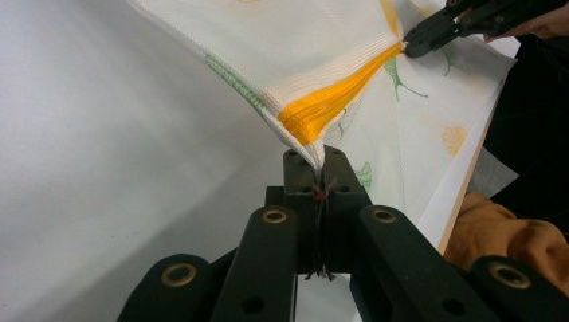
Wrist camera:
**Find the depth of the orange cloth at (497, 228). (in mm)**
Roughly 284 mm from the viewpoint.

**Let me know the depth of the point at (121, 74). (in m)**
0.137 m from the camera.

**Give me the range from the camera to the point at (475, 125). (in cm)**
Close to 27.3 cm.

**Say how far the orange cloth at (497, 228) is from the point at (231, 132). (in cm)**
The distance is about 28.3 cm.

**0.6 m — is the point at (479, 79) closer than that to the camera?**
Yes.

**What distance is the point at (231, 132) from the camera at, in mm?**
Somewhere near 150 mm.

